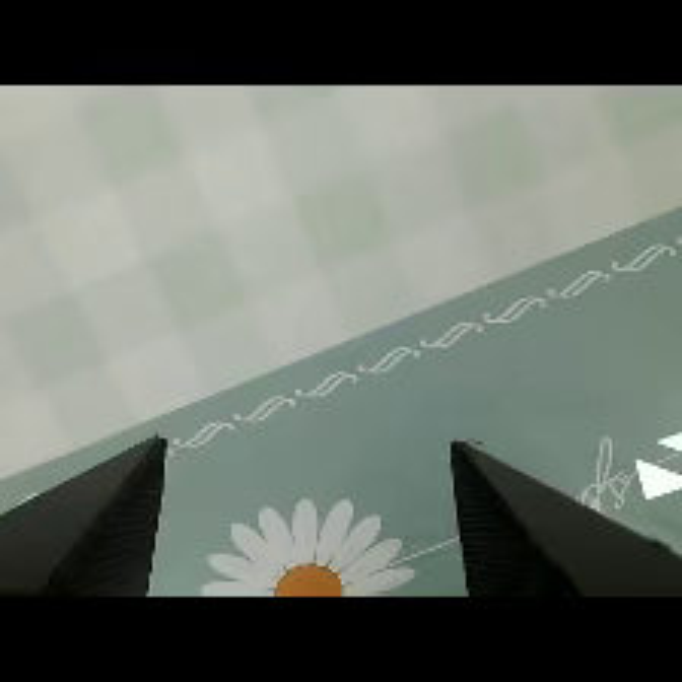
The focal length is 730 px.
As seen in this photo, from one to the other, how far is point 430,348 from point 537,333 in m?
0.056

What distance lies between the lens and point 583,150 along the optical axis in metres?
0.359

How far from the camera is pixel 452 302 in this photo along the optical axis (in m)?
0.374

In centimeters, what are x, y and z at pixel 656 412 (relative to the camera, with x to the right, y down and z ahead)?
(18.2, 3.2, 39.4)

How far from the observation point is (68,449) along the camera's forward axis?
1.263ft

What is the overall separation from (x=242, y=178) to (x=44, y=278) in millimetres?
110

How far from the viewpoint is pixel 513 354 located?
1.254 ft

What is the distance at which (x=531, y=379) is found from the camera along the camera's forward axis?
0.386m

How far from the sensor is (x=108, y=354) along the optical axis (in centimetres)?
37.3

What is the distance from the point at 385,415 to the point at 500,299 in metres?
0.085

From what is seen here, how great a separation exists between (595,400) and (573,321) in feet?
0.151

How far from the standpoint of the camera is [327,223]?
362 millimetres

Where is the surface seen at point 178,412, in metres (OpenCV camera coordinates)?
(-0.073, 0.031, 0.382)

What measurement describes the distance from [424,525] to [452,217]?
0.168 m

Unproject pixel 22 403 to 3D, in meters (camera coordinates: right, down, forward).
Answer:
(-0.152, 0.026, 0.377)

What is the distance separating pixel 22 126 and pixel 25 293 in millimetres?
80

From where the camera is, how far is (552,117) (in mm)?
355

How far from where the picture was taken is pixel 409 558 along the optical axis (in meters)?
0.410
